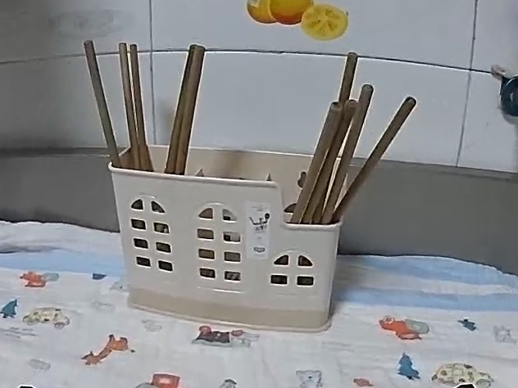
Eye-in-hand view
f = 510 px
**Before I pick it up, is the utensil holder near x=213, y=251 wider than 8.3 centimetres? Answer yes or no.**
yes

